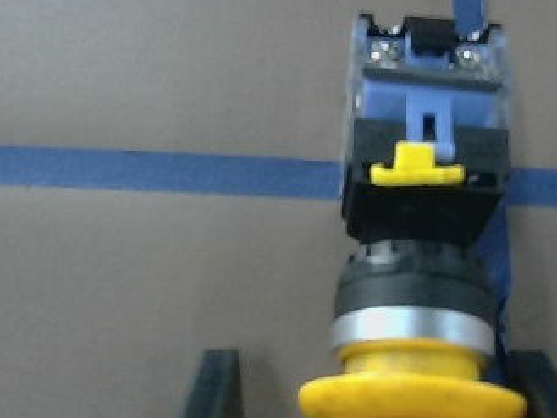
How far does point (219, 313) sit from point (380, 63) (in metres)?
0.060

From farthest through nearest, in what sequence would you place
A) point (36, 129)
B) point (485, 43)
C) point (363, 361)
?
point (36, 129)
point (485, 43)
point (363, 361)

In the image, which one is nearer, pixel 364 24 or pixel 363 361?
pixel 363 361

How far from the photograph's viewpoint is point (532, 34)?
0.194 meters

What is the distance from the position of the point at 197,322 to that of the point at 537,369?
0.221ft

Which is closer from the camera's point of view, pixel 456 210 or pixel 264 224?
pixel 456 210

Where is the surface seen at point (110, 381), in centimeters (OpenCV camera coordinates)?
(-3.3, 3.4, 15.8)

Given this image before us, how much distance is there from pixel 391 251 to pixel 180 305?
50 millimetres

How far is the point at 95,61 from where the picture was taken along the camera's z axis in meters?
0.190

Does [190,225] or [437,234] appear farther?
[190,225]

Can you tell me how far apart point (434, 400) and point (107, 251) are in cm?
7.9

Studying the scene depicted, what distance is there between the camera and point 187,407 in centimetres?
13.3

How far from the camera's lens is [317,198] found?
0.175 metres

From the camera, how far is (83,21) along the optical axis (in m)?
0.196

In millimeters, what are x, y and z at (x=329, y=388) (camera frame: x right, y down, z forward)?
(8, 29, 129)

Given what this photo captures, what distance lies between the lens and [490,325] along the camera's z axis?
0.134 meters

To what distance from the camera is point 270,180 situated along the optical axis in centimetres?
17.7

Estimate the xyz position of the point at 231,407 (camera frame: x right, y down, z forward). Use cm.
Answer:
(-0.8, 3.3, 13.4)

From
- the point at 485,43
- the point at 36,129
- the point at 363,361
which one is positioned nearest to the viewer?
the point at 363,361

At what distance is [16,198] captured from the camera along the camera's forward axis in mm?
175

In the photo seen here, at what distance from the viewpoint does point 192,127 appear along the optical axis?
0.599 ft

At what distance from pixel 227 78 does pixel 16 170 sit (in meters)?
0.052

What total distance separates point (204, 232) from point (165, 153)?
0.022 metres
